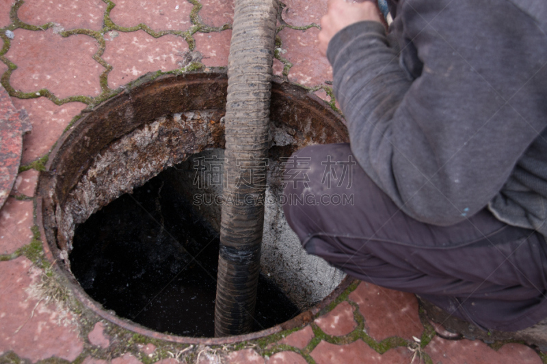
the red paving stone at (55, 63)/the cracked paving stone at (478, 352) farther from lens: The red paving stone
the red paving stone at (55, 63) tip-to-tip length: 8 inches
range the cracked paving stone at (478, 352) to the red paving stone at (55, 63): 40 inches
